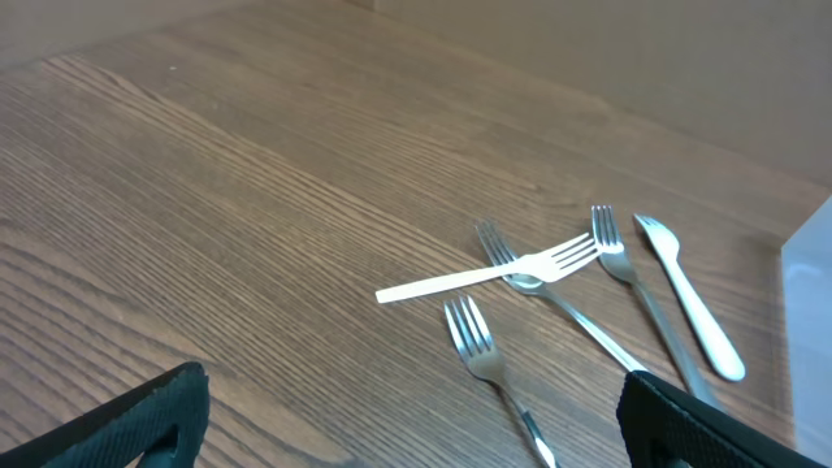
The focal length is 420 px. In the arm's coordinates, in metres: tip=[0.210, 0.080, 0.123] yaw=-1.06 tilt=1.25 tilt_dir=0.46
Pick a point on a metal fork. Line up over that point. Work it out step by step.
Metal fork: pixel (481, 355)
Spot straight below the gripper: below the picture
Offset right in the picture ~ 0.064 m
Offset up in the picture ~ 0.088 m
Picture right, in the arm's axes = (cos(yaw), sin(yaw)) = (cos(-1.06), sin(-1.06)) = (0.489, -0.872)
Picture up, in the arm's axes = (-sin(yaw), cos(yaw)) = (0.872, 0.489)
Move = offset right * picture right + offset up * picture up = 0.064 * (0.489, -0.872) + 0.088 * (0.872, 0.489) = (0.108, -0.013) m
Target = tip + move = (0.210, 0.080) + (0.108, -0.013) = (0.318, 0.067) m
Distance to move = sqrt(0.108**2 + (-0.013)**2) = 0.109 m
Lined up before the move (within 0.02 m)? 0.109 >= 0.02, so no
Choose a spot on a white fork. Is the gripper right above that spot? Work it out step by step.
White fork: pixel (553, 264)
Spot straight below the gripper: below the picture
Offset right in the picture ~ 0.129 m
Offset up in the picture ~ 0.171 m
Picture right, in the arm's axes = (cos(yaw), sin(yaw)) = (cos(-1.06), sin(-1.06)) = (0.489, -0.872)
Picture up, in the arm's axes = (-sin(yaw), cos(yaw)) = (0.872, 0.489)
Move = offset right * picture right + offset up * picture up = 0.129 * (0.489, -0.872) + 0.171 * (0.872, 0.489) = (0.212, -0.029) m
Target = tip + move = (0.210, 0.080) + (0.212, -0.029) = (0.422, 0.051) m
Distance to move = sqrt(0.212**2 + (-0.029)**2) = 0.214 m
Lined up (within 0.02 m)? 0.214 >= 0.02, so no
